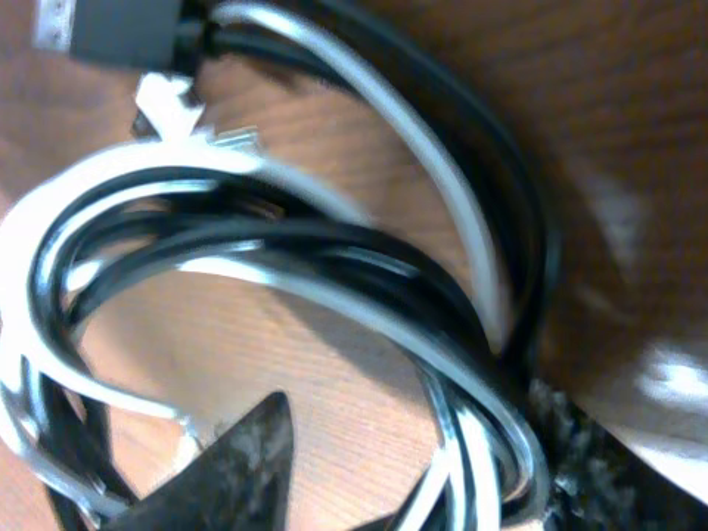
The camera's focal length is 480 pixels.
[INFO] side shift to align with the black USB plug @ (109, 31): Left: 56 mm
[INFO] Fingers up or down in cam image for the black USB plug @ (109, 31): Up
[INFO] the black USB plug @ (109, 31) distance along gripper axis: 28 mm
